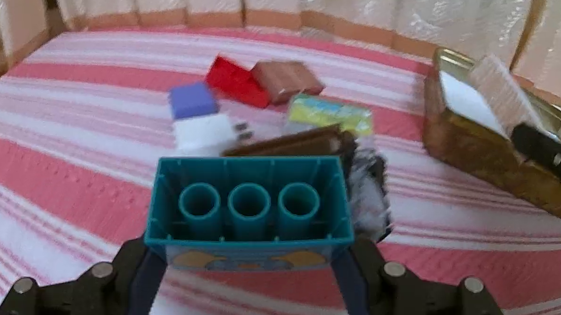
1. With only the camera's flash as light, would the teal hollow plastic building brick at (250, 206) receive less flash light than the brown ribbed bar?
No.
2. A horizontal scan of the image sees the white plug adapter before the brown ribbed bar. At which edge, left or right, does the scan finish?
Right.
3. If a point cloud filter discards everything nearer than a cutoff distance, which of the teal hollow plastic building brick at (250, 206) or the white plug adapter could survive while the other is cut?
The white plug adapter.
